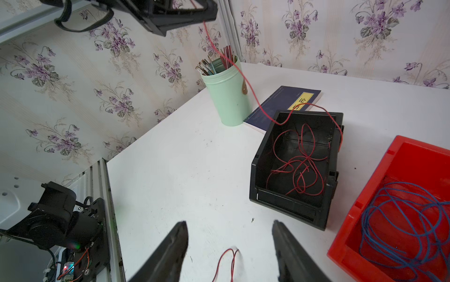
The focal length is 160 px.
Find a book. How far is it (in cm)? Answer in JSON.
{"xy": [288, 96], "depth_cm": 47.0}
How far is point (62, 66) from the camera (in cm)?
46.8
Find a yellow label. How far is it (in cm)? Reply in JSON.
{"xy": [303, 98], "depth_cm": 43.8}
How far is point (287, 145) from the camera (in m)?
0.366
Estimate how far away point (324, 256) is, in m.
0.227
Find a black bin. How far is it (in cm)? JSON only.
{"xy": [307, 208], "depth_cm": 23.5}
